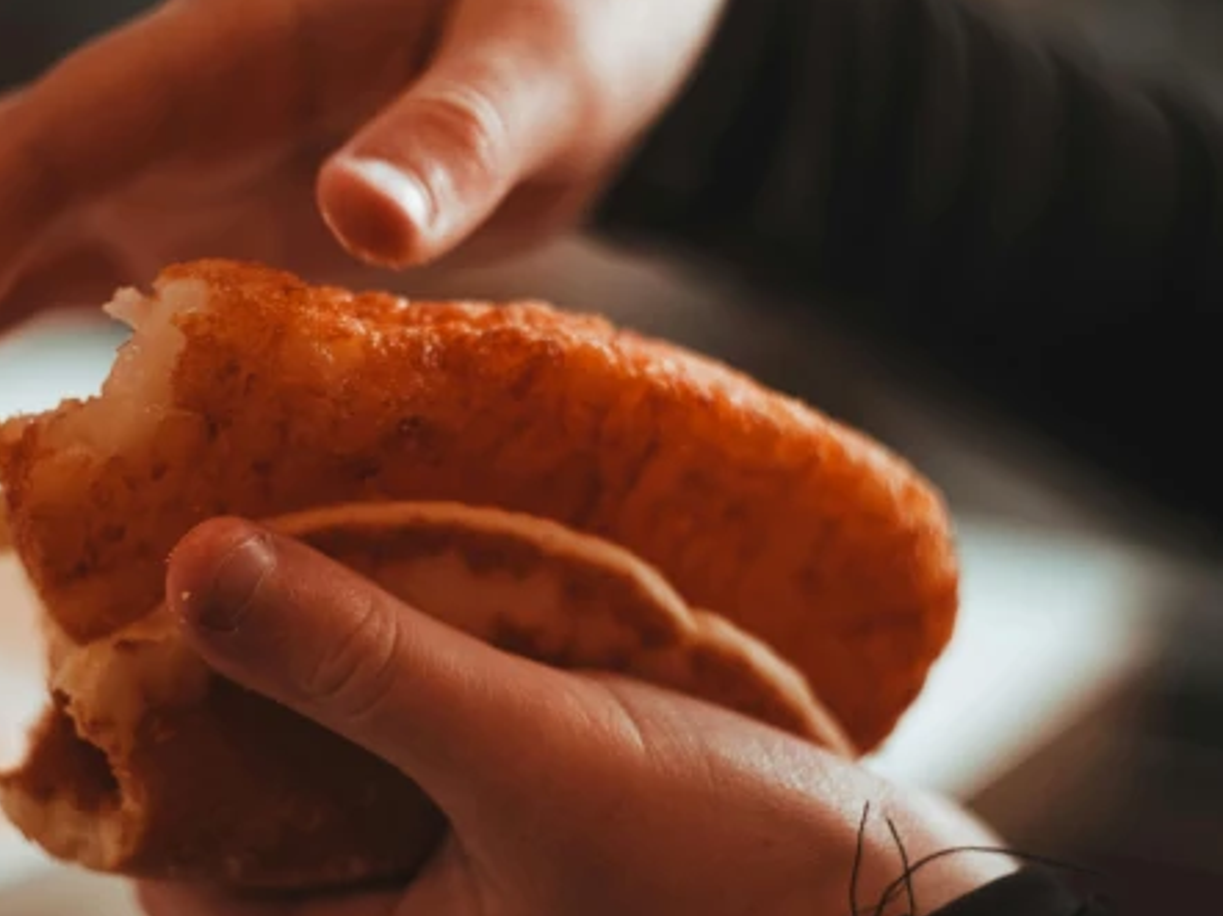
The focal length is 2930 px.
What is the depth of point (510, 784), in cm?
38.1
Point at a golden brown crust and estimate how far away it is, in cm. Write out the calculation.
Pixel: (502, 446)
Edge pixels: (12, 422), (950, 546)
Apparent size = sqrt((950 - 12)^2 + (546 - 422)^2) = 946 px
True size ≈ 12.5 cm
Distance = focal length * true size / apparent size = 2930 * 12.5 / 946 = 38.7 cm
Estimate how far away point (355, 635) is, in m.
0.363
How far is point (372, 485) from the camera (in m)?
0.381
